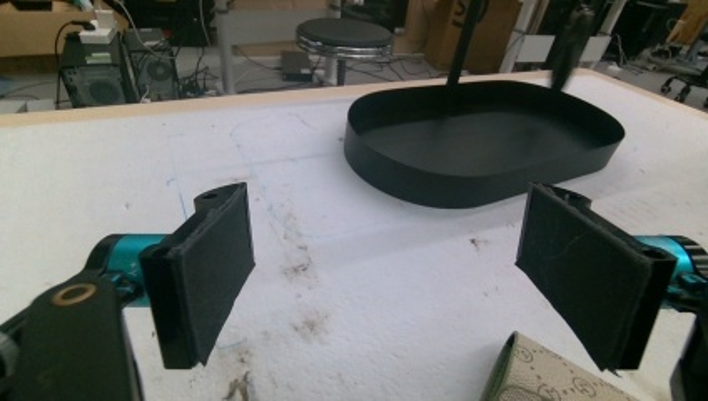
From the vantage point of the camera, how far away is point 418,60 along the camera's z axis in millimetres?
2744

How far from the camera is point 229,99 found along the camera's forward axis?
38.5 cm

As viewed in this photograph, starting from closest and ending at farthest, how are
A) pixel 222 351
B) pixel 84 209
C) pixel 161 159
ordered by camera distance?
pixel 222 351, pixel 84 209, pixel 161 159

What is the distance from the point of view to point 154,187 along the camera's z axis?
0.259 metres

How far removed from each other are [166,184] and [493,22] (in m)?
2.505

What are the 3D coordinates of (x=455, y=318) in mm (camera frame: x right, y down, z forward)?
(55, 64, 198)

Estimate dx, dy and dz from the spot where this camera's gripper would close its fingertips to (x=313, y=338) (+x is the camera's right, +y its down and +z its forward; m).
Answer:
(-0.030, 0.061, 0.066)

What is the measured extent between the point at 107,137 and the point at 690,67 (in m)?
4.249

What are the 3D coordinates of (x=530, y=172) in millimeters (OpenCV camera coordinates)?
(139, -22, 286)

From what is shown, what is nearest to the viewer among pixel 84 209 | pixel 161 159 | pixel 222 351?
pixel 222 351

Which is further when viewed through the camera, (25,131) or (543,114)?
(543,114)

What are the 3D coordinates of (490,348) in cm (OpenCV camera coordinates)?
(7.0, 7.6, 18.6)

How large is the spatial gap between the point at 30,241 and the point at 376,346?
0.207m

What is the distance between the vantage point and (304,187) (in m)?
0.276

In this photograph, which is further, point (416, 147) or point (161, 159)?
point (416, 147)

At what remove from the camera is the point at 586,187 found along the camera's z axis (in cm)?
32.0

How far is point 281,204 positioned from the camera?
0.258 meters

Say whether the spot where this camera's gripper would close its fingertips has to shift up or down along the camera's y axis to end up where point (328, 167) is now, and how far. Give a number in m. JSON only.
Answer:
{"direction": "up", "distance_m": 0.035}

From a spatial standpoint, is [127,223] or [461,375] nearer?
[461,375]

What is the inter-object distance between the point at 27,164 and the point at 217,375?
233mm

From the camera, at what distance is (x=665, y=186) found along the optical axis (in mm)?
339

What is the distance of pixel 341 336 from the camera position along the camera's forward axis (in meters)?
0.182

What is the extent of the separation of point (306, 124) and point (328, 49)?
80.7 cm

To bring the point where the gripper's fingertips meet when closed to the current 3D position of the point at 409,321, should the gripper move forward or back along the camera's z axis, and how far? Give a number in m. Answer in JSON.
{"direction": "forward", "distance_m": 0.079}

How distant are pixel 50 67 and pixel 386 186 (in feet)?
7.466

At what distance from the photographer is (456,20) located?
238.9 centimetres

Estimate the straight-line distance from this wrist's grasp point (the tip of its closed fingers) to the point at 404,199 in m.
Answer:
0.165
